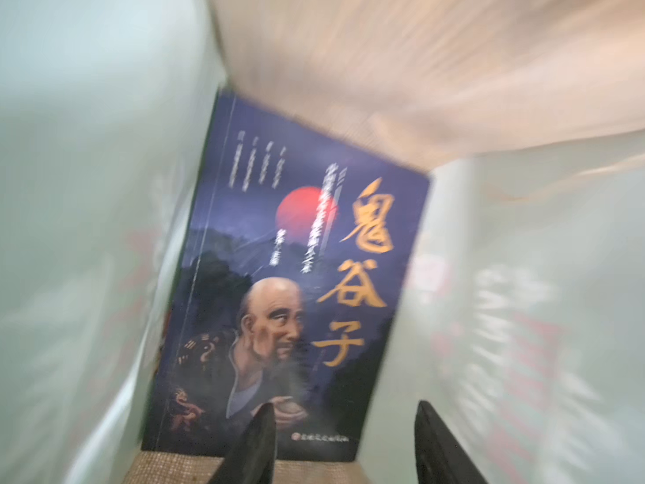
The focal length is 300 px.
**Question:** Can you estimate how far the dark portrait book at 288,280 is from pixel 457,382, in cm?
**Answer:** around 12.1 cm

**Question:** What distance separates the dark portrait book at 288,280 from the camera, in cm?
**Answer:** around 20.0 cm

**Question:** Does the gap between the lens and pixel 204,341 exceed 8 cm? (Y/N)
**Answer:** Y

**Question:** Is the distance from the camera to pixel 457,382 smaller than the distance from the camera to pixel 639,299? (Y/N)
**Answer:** N

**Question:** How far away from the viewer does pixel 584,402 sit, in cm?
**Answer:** around 11.2 cm

